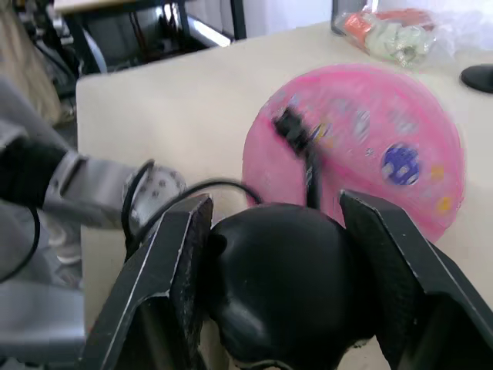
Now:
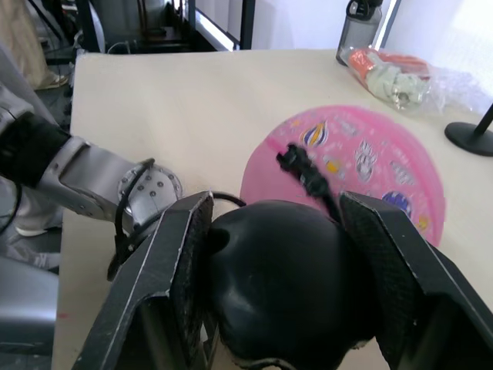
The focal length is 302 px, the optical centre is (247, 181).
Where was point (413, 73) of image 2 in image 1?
[415, 24]
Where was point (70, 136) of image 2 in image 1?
[66, 153]
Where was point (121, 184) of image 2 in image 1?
[123, 190]
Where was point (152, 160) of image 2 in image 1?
[151, 161]
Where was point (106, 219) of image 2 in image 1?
[116, 227]
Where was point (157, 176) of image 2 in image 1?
[158, 176]
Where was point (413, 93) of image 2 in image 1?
[418, 45]
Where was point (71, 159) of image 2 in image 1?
[70, 174]
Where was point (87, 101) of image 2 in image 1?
[91, 121]
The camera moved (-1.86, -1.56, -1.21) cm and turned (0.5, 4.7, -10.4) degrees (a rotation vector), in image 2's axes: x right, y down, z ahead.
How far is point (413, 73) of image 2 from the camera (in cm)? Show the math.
Same point in image 1: (415, 24)
Lens distortion: small
With the camera's turn undone = (415, 24) rotated by (-0.5, -4.7, 10.4) degrees = (407, 63)
Shift in y = 63 - 73 = -10 px
Pixels from centre = 63 - 181 = -118 px
Depth = (focal length · move down - pixels from centre · move ahead) / shift = (302 · (-1.56) - (-118) · (-1.21)) / (-10) = (-471.12 - 142.78) / (-10) = -613.9 / (-10) = 61.4 cm
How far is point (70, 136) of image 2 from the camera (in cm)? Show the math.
Same point in image 1: (66, 153)
Lens distortion: small
With the camera's turn undone = (66, 153) rotated by (-0.5, -4.7, 10.4) degrees = (39, 118)
Shift in x = 39 - 70 = -31 px
Pixels from centre = 39 - 247 = -208 px
Depth = (focal length · move right - pixels from centre · move ahead) / shift = (302 · (-1.86) - (-208) · (-1.21)) / (-31) = (-561.72 - 251.68) / (-31) = -813.4 / (-31) = 26.2 cm
